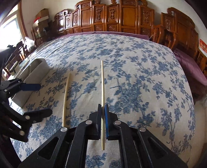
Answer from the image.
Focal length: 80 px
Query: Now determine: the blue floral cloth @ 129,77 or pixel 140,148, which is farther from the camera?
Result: blue floral cloth @ 129,77
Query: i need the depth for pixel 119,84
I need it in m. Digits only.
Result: 0.189
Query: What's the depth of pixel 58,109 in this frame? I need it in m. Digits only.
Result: 0.160
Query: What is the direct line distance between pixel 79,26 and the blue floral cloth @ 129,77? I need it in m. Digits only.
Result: 1.477
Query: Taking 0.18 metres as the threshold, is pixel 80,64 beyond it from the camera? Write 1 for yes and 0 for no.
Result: 1
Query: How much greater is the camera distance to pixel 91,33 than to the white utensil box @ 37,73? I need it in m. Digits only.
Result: 0.744
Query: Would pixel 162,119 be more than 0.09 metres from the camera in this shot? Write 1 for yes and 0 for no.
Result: 1
